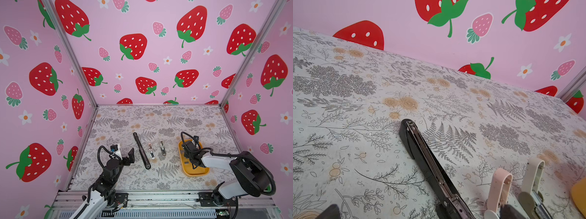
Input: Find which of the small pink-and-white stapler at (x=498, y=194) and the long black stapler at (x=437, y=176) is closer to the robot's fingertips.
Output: The long black stapler.
